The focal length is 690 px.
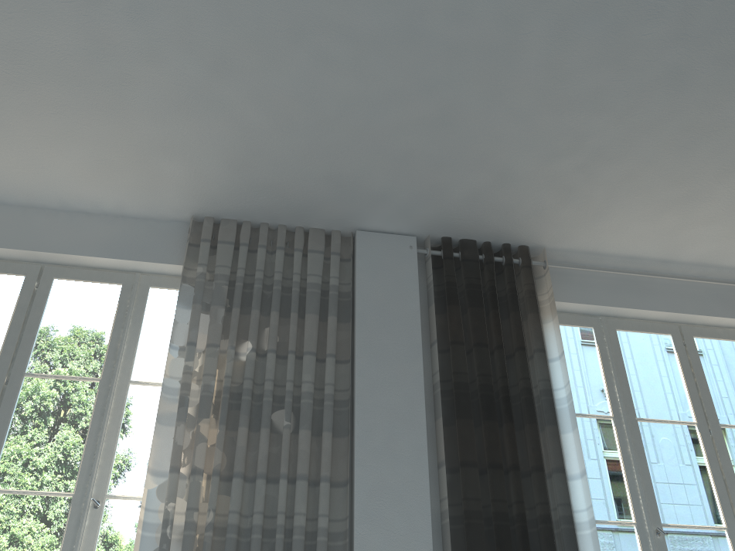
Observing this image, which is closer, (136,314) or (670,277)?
(136,314)

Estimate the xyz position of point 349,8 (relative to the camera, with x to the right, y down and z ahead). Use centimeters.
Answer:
(-8, -114, 293)

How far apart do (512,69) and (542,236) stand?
1346mm

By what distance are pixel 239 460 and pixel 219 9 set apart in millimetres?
2067

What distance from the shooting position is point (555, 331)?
13.4 feet

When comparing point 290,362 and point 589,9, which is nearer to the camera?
point 589,9

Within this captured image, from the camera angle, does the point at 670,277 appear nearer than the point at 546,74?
No

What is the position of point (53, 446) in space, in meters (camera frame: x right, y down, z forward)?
(-1.56, 0.85, 3.38)

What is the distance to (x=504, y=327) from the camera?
4.11 metres

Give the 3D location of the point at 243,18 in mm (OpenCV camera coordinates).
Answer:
(-537, -1113, 2970)

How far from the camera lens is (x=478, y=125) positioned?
3495 mm

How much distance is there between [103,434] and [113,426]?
0.06 meters

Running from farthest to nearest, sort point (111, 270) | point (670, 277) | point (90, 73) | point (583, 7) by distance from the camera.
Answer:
point (670, 277)
point (111, 270)
point (90, 73)
point (583, 7)

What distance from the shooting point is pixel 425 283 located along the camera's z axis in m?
4.21

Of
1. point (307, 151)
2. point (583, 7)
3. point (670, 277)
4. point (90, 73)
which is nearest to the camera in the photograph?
point (583, 7)

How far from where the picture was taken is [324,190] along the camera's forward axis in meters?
3.90

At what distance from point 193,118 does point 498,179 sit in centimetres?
167

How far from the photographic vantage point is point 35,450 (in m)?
3.35

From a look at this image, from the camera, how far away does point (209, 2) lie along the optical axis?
9.52ft

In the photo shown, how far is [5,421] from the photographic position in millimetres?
3397

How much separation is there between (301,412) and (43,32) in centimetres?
214

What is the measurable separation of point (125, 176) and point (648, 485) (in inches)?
133

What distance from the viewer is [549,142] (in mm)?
3597
